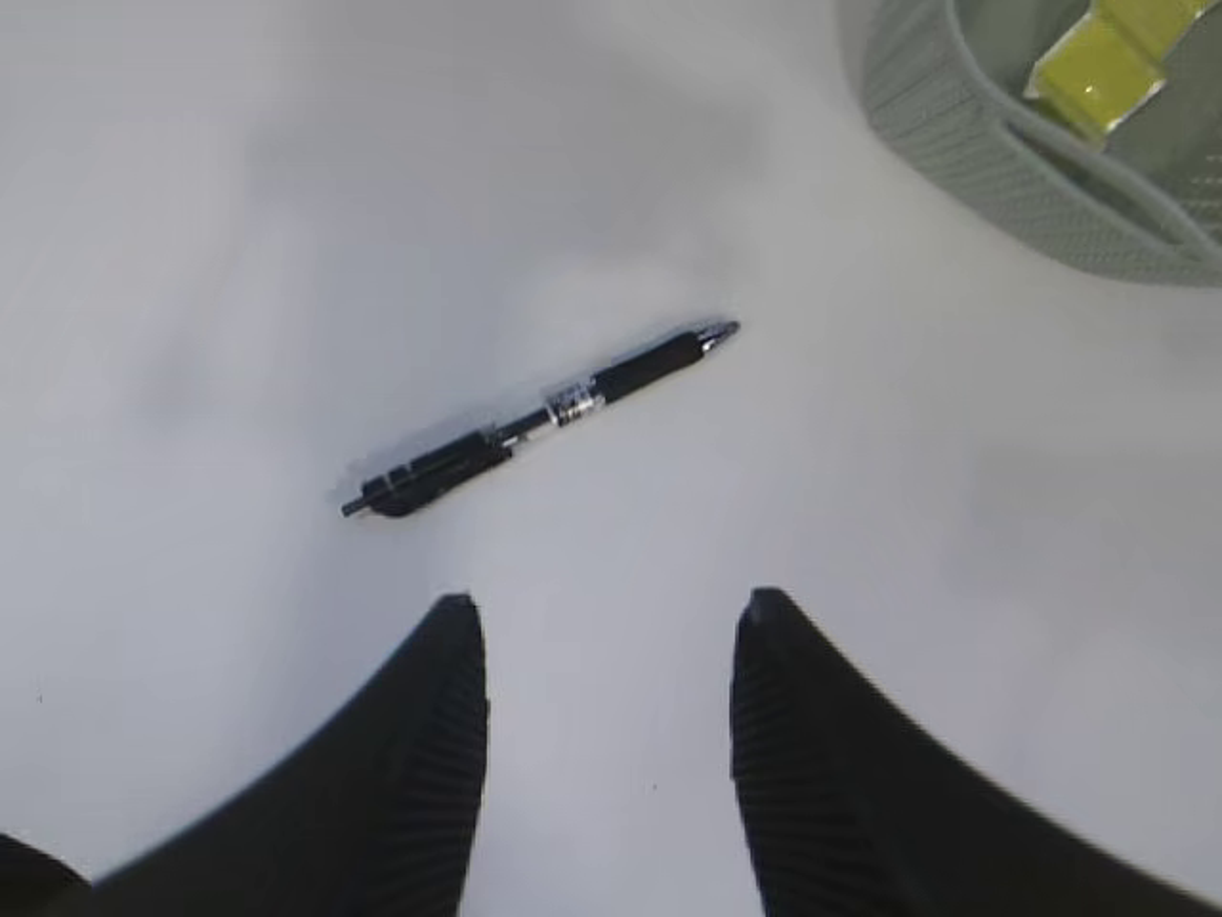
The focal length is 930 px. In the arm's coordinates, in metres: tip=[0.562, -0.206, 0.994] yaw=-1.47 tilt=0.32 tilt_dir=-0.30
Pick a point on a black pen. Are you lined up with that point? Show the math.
Black pen: at (426, 478)
Spot straight below the gripper: (520, 423)
Error right in the image ≈ -0.031 m
Error up in the image ≈ -0.017 m
Image right, in the arm's axes = (cos(yaw), sin(yaw)) = (cos(-1.47), sin(-1.47)) = (0.101, -0.995)
Image up, in the arm's axes = (-sin(yaw), cos(yaw)) = (0.995, 0.101)
Move = error right * image right + error up * image up = -0.031 * (0.101, -0.995) + (-0.017) * (0.995, 0.101) = (-0.020, 0.029) m
New position = tip + move = (0.562, -0.206) + (-0.020, 0.029) = (0.542, -0.177) m
Distance to move = sqrt((-0.020)^2 + 0.029^2) = 0.035 m
Lined up (within 0.02 m)? 0.035 >= 0.02, so no
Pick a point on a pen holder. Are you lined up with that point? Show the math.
Pen holder: at (944, 86)
Spot straight below the gripper: (520, 423)
Error right in the image ≈ 0.115 m
Error up in the image ≈ 0.099 m
Image right, in the arm's axes = (cos(yaw), sin(yaw)) = (cos(-1.47), sin(-1.47)) = (0.101, -0.995)
Image up, in the arm's axes = (-sin(yaw), cos(yaw)) = (0.995, 0.101)
Move = error right * image right + error up * image up = 0.115 * (0.101, -0.995) + 0.099 * (0.995, 0.101) = (0.110, -0.104) m
New position = tip + move = (0.562, -0.206) + (0.110, -0.104) = (0.672, -0.310) m
Distance to move = sqrt(0.110^2 + (-0.104)^2) = 0.151 m
Lined up (within 0.02 m)? 0.151 >= 0.02, so no
